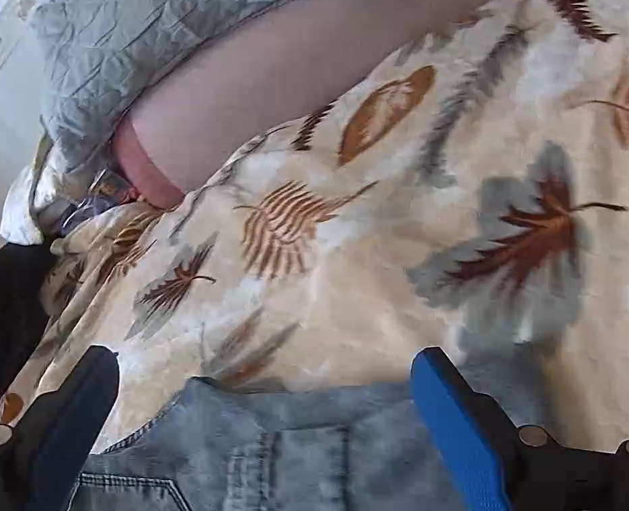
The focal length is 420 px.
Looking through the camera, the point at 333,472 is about 20.3 centimeters away.
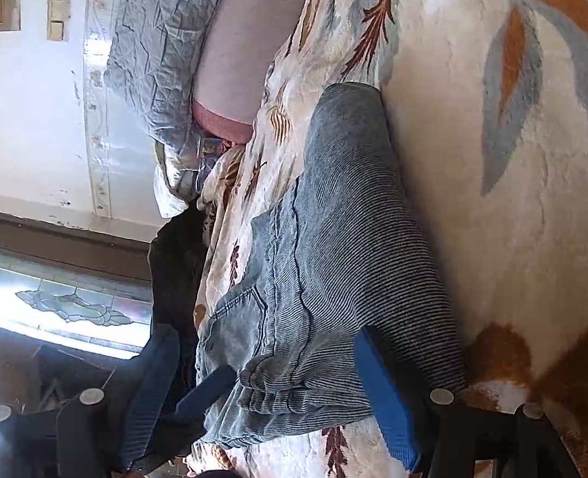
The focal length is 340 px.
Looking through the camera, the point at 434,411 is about 7.2 centimeters away.
